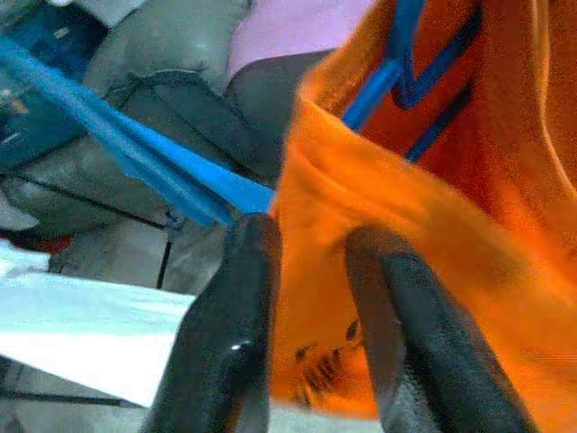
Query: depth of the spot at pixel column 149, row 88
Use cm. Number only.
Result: 84.9
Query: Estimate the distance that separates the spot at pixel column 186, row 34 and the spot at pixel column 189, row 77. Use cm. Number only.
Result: 8.7
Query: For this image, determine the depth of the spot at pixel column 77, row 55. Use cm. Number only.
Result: 95.0
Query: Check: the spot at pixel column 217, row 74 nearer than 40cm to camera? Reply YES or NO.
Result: NO
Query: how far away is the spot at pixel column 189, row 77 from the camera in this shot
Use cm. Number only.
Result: 78.6
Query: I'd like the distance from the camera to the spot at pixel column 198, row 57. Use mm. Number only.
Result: 764
